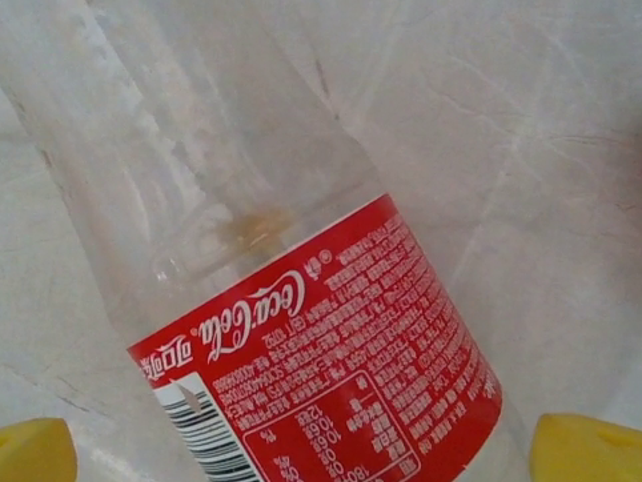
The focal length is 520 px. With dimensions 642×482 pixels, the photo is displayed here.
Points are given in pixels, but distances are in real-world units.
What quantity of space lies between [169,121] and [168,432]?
0.285 ft

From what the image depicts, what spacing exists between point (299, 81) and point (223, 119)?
0.02 metres

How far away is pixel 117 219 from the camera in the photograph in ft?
0.47

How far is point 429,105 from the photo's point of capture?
5.47 inches

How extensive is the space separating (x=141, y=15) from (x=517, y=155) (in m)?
0.11

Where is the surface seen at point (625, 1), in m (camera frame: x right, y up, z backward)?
(0.077, 0.061, -0.137)

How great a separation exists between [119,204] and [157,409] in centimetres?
5.9

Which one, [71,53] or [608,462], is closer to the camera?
[608,462]

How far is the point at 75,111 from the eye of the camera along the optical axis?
0.462ft

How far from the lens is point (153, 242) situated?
141 millimetres

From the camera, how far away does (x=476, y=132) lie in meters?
0.14

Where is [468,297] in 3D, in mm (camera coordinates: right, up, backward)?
(39, -15, -142)

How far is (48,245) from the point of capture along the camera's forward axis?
0.469 ft

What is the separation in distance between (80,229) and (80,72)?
0.04m

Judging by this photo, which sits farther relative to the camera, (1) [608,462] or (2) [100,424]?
(2) [100,424]

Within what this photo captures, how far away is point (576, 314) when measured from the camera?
0.464 ft

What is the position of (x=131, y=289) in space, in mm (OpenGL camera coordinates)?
(-53, -14, -143)

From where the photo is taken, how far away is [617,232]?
14.0 cm

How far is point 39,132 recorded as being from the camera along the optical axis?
0.464 feet

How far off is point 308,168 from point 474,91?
4.8 cm
